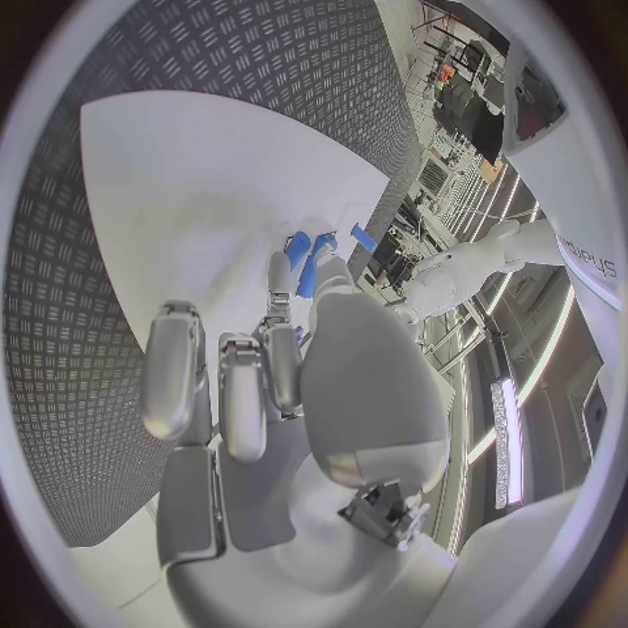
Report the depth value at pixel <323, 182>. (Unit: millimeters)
Pixel <323, 182> sits about 140 mm away.
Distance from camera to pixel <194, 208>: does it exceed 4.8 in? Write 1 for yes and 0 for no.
0
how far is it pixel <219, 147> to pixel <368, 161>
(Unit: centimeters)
About 18.5 cm, straight-line.
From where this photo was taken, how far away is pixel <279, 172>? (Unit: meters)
Somewhere near 0.098 m.
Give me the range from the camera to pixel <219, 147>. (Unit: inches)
About 2.4 in from the camera.
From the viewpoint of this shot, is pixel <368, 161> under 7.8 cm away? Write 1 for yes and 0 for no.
0
